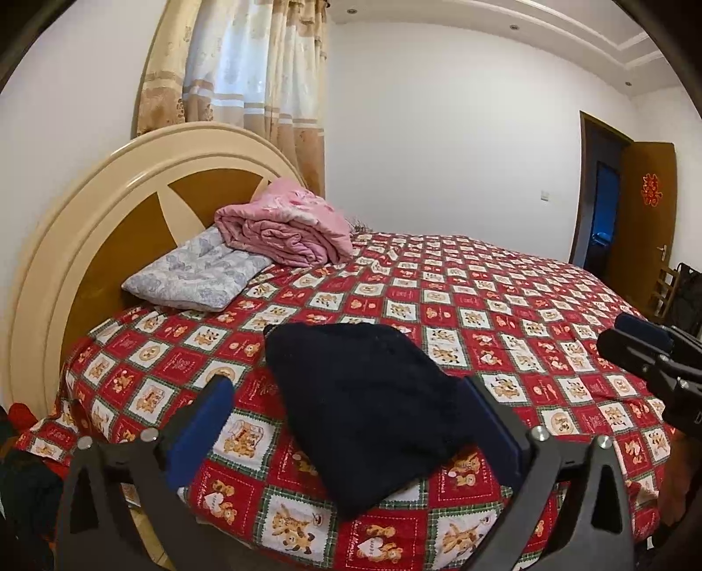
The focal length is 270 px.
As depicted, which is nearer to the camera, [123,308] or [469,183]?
[123,308]

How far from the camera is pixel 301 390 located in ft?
1.013

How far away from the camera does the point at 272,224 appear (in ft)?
2.823

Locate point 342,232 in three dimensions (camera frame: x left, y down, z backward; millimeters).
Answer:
(4, -244, -952)

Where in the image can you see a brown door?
[645,211]

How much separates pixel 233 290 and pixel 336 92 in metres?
2.138

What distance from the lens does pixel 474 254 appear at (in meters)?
1.236

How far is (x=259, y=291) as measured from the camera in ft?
2.336

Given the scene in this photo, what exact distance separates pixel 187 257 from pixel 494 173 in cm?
233.1

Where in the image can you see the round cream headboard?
(88,211)

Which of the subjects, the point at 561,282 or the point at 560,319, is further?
the point at 561,282

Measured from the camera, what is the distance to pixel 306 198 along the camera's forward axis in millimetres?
1127

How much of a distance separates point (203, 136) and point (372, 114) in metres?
1.680

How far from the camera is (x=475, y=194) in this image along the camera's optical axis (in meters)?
1.974

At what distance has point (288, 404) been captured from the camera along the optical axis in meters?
0.300

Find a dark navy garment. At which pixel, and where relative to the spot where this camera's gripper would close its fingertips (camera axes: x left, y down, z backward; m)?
(369,409), offset (-0.030, 0.092, -0.162)

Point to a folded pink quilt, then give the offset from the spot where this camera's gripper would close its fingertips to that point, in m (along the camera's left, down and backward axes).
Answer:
(285, 224), offset (0.195, -0.291, -0.749)

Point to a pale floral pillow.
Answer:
[198,272]

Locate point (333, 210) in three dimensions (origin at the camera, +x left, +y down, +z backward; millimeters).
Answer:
(41, -391, -1128)

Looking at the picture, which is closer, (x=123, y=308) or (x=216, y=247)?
(x=123, y=308)

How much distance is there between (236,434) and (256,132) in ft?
4.175

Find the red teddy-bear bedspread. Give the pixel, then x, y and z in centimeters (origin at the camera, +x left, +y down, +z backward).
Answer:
(505, 316), at (-43.1, 4.6, -62.0)

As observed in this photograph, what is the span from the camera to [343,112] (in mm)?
1890
